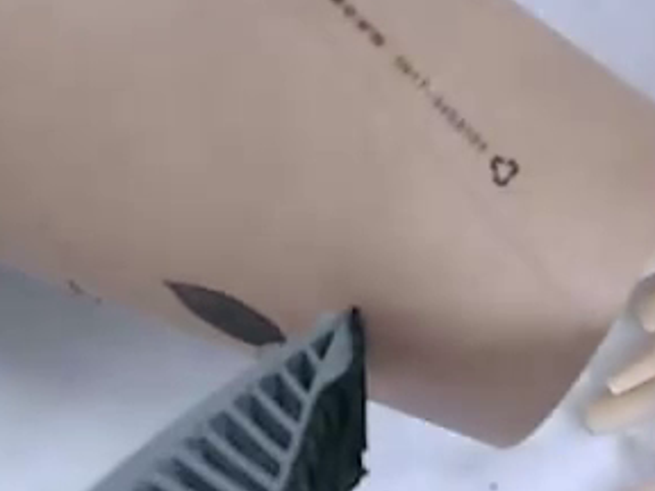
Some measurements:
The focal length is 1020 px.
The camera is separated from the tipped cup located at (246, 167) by 4.6 in.
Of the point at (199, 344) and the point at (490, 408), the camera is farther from the point at (199, 344).
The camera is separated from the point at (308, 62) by 4.5 in.
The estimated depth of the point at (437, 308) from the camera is 4.8 in.
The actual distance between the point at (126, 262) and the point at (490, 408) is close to 1.9 in.
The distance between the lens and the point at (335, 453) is 4.4 in.
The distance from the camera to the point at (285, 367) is 4.3 in.
